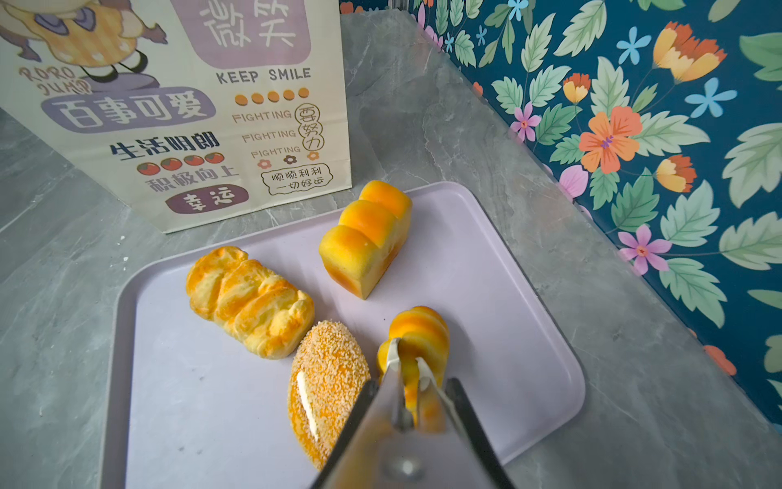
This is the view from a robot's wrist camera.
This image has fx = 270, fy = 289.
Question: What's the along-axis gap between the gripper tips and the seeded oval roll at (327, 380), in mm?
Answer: approximately 72 millimeters

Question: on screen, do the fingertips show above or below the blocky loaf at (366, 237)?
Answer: below

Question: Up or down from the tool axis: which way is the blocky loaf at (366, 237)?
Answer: down

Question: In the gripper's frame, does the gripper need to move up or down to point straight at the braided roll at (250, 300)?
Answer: down

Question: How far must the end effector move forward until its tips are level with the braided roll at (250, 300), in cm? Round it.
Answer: approximately 12 centimeters

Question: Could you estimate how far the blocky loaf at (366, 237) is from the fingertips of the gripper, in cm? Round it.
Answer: approximately 16 centimeters

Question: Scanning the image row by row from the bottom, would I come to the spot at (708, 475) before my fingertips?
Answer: yes

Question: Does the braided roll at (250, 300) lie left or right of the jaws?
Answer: left

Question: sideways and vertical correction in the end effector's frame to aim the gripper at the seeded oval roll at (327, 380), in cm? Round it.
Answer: left 6 centimeters, down 9 centimeters

